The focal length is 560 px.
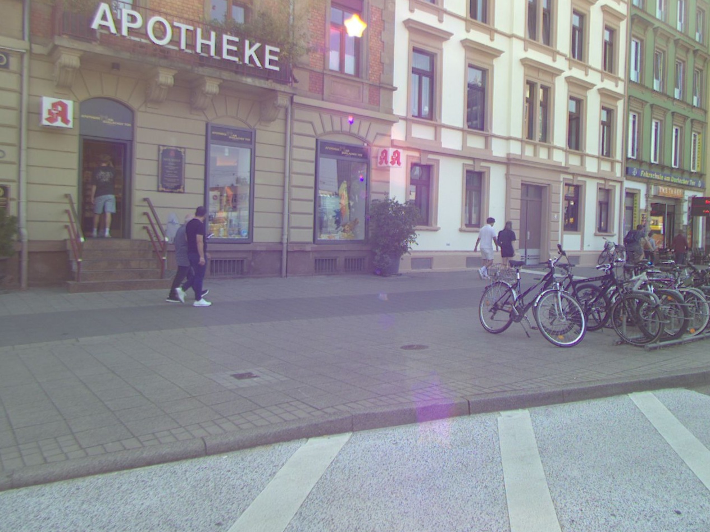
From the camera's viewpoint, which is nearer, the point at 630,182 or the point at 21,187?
the point at 21,187

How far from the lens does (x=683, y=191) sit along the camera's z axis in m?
28.3

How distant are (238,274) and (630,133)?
20128mm

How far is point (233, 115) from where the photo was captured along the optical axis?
44.2 feet

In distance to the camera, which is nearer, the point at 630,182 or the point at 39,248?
the point at 39,248

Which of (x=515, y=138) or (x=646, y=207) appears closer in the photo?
(x=515, y=138)

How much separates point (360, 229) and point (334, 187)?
255cm

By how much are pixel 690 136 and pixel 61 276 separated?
99.3ft

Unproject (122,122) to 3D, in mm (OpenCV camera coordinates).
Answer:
(-5024, -2998, 12036)

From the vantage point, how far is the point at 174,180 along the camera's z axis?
1268cm

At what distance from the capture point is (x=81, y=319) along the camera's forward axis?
785 centimetres

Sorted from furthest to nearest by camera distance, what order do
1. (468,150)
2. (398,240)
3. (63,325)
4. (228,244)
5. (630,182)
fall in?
1. (630,182)
2. (468,150)
3. (398,240)
4. (228,244)
5. (63,325)

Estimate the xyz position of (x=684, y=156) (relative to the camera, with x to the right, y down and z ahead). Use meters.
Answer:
(17.43, -5.59, 28.78)

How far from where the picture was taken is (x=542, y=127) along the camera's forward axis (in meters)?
21.6

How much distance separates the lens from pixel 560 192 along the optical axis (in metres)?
21.7

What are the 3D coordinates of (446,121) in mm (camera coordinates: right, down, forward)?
(2949, -4490, 17723)

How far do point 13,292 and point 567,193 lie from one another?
763 inches

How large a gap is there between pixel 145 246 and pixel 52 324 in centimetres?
488

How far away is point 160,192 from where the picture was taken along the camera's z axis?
12504 mm

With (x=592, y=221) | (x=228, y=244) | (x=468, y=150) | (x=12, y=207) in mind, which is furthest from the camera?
(x=592, y=221)

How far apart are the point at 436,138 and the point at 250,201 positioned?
22.6ft

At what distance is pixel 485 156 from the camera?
18803 mm

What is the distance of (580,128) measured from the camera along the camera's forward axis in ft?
76.8
